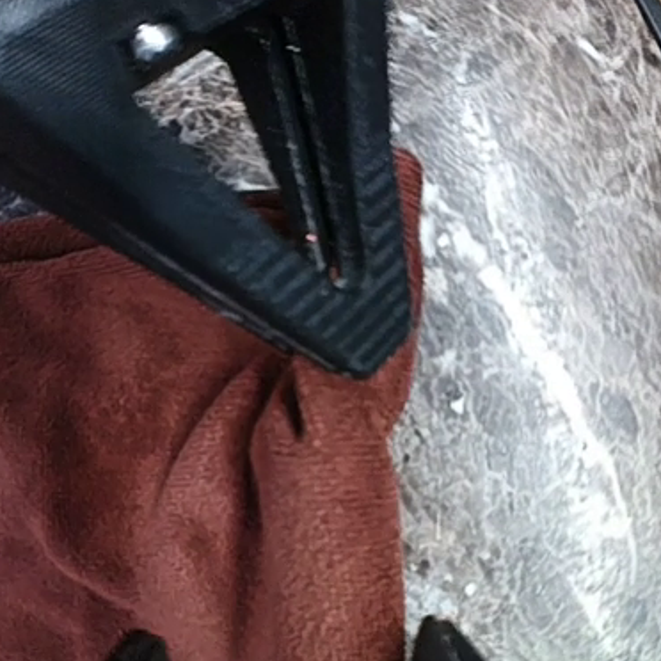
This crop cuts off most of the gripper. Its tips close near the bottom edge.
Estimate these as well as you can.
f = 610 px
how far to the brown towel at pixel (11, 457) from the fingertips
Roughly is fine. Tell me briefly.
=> Looks like 83 millimetres.
